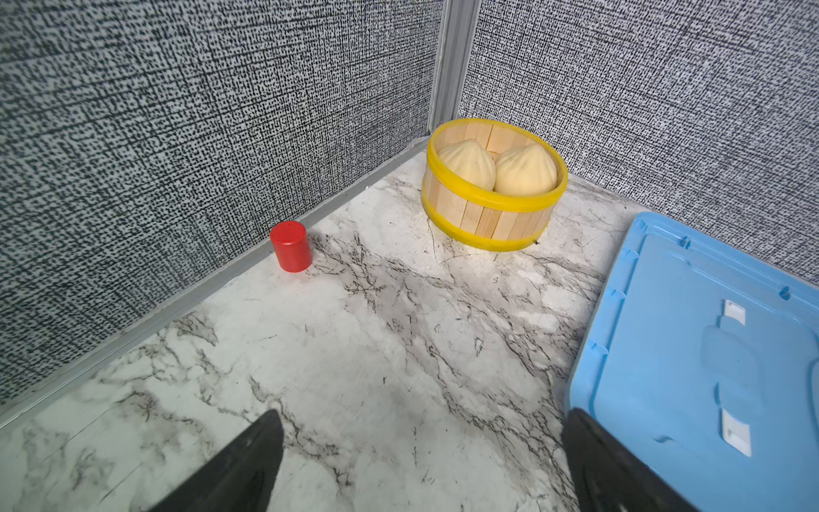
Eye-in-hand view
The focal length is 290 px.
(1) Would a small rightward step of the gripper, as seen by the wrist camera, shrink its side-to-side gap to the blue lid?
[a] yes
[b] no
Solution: a
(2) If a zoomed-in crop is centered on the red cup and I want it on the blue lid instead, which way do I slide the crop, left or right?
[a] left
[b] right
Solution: b
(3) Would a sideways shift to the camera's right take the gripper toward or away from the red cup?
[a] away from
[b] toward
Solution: a
